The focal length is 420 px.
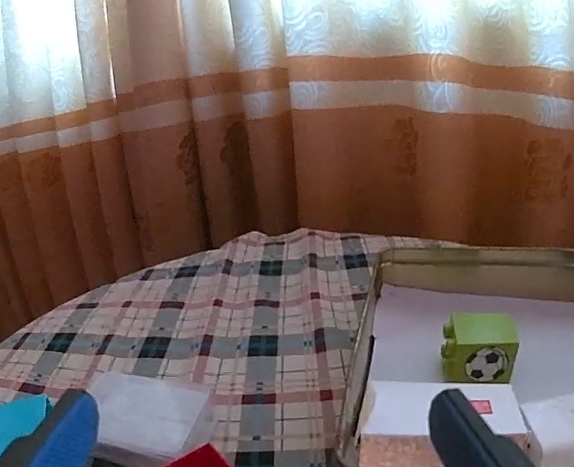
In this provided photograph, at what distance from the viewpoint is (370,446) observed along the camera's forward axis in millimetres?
158

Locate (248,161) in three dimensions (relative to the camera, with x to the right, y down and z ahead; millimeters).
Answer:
(-56, -106, 608)

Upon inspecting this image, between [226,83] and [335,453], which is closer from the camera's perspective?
[335,453]

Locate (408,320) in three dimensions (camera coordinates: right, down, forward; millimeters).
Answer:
(86, 59, 280)

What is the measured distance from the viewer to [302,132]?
50.3 centimetres

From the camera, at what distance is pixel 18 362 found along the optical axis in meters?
0.262

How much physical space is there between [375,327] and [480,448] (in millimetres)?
202

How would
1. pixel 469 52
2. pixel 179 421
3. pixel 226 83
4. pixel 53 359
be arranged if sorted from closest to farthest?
pixel 179 421 → pixel 53 359 → pixel 469 52 → pixel 226 83

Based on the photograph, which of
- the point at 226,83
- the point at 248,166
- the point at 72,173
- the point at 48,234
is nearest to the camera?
the point at 226,83

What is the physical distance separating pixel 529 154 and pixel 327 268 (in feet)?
0.907

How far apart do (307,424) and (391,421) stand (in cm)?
6.4

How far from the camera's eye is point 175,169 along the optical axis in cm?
58.4

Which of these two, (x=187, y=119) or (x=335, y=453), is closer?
(x=335, y=453)

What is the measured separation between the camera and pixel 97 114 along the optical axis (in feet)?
2.033

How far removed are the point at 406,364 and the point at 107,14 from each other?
66.2cm

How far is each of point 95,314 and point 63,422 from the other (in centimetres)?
26.8

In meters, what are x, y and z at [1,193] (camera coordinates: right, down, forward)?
(-0.691, -0.116, 0.846)

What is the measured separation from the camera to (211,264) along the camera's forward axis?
0.390 meters

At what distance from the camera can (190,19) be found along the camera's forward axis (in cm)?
52.0

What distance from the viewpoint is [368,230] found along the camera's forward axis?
55.4 cm

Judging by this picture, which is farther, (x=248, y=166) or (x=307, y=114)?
(x=248, y=166)

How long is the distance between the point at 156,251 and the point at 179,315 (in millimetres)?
342

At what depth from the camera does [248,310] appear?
326 mm
